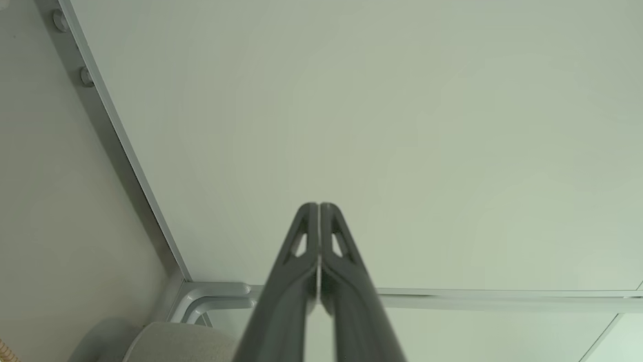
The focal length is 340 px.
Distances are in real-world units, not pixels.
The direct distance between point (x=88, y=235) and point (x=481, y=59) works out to 75.6 centimeters.
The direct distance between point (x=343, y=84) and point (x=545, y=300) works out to 75.2 centimeters.
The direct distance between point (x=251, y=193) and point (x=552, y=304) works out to 79.2 centimeters.
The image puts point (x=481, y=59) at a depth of 50.4 centimeters.
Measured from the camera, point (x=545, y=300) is 83.3 centimeters away.
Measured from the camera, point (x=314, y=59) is 52.7 centimeters away.
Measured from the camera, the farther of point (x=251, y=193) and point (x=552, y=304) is point (x=552, y=304).
